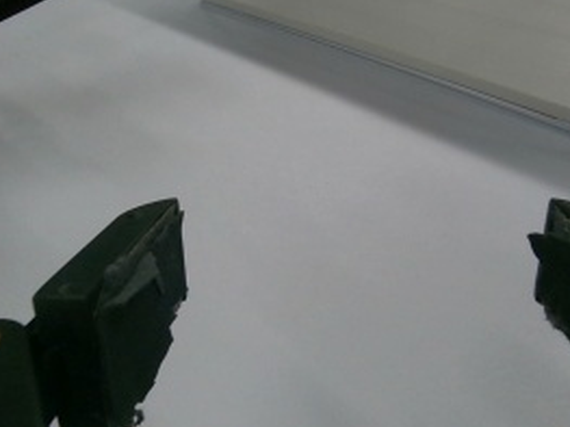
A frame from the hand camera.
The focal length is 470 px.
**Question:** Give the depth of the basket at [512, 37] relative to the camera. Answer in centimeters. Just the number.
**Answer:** 30.0

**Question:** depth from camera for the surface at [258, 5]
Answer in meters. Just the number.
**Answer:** 0.388

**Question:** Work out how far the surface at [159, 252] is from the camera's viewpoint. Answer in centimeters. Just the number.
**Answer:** 8.4

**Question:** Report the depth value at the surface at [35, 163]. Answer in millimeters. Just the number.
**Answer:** 336

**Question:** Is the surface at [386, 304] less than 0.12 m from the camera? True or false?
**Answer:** False

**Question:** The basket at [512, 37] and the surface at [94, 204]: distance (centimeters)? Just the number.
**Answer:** 29.2

